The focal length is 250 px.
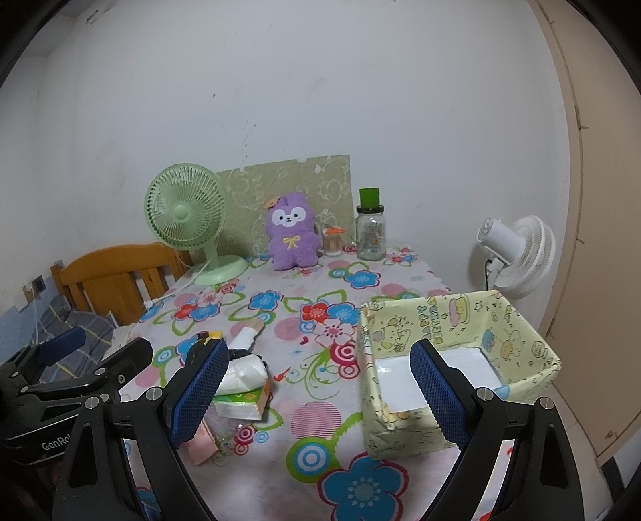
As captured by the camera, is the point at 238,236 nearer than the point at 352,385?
No

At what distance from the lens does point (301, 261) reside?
643mm

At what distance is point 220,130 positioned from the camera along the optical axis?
0.616 meters

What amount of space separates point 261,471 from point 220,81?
2.979 ft

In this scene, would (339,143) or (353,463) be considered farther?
(339,143)

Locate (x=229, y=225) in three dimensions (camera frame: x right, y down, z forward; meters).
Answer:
(-0.285, -0.158, 0.745)

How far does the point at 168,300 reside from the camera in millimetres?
555

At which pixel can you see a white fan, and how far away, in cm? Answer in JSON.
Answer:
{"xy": [517, 254], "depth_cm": 58.6}

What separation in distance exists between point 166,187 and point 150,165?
0.320 metres

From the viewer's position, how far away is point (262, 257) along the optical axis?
0.761 meters

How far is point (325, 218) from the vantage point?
2.445 feet

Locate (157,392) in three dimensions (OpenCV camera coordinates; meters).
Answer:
(-0.058, 0.042, 0.067)

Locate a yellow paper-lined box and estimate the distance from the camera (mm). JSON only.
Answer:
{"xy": [476, 361], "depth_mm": 277}

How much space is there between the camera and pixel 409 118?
0.611 m

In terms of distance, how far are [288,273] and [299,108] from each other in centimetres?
48.5

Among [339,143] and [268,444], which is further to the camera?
[339,143]

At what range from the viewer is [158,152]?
622mm

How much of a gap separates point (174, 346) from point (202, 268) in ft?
0.940

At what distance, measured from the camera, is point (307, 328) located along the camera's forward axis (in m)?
0.417
